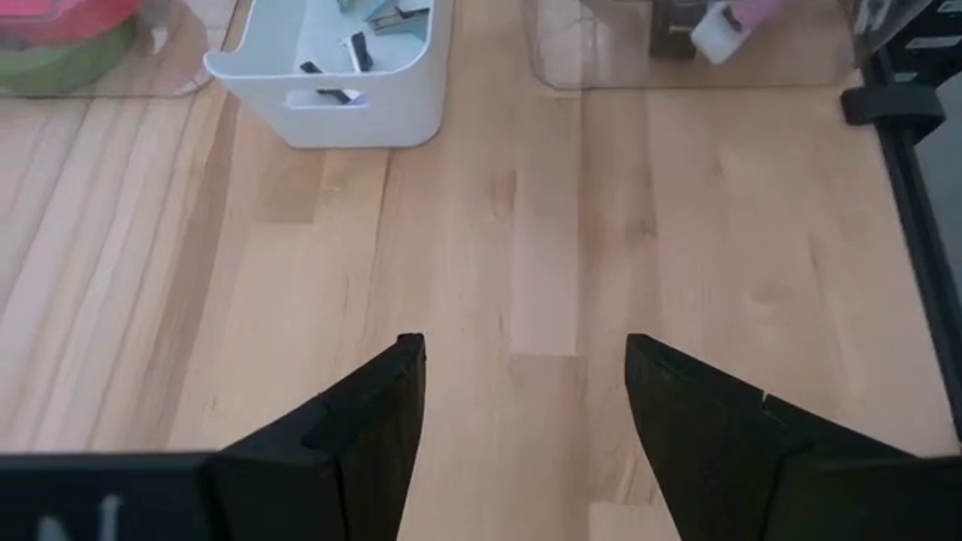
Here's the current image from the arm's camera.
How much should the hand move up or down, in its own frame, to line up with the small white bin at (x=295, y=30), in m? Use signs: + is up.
+0.106
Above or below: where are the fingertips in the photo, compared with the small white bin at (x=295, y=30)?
below
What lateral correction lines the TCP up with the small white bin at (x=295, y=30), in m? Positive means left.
+0.160
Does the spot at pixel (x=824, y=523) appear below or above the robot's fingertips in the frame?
below
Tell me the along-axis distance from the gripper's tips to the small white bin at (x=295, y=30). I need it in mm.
324
